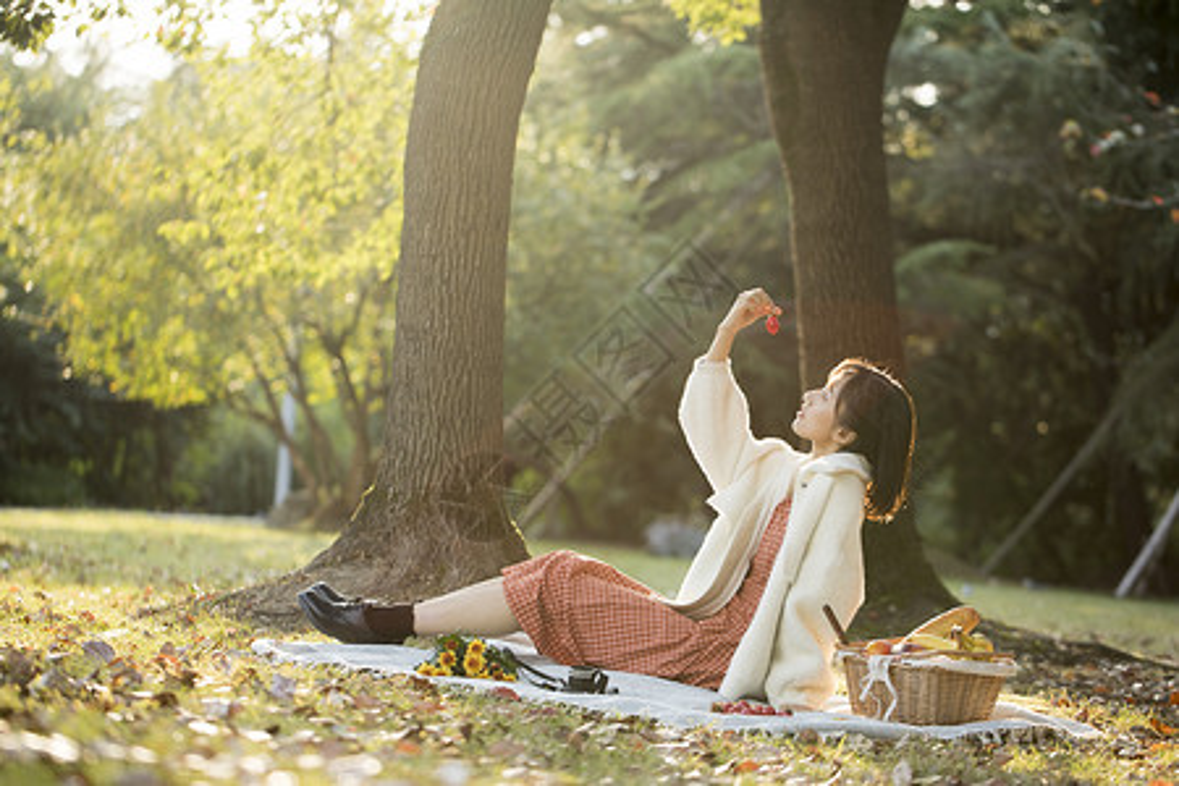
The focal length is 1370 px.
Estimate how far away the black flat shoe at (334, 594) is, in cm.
545.5
